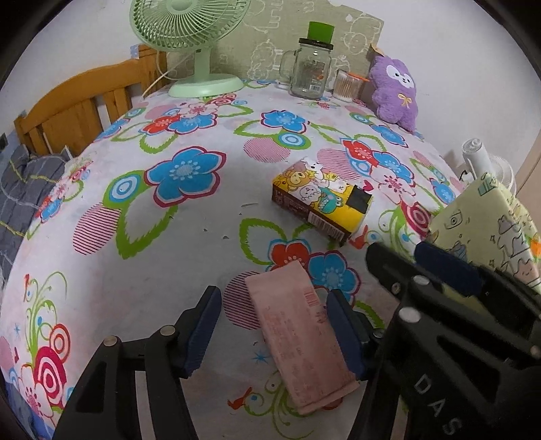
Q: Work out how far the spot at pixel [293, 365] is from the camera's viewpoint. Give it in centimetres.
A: Depth: 9.8 centimetres.
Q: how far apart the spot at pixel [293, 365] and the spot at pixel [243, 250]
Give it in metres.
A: They're about 0.084 metres apart.
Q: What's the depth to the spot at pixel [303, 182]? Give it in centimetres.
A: Somewhere near 15.9 centimetres.
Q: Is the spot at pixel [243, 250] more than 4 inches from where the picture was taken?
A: Yes.
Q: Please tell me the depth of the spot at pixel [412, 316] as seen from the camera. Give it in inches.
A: Looks like 1.9 inches.
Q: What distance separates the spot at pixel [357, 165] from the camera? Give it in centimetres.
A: 23.4 centimetres.
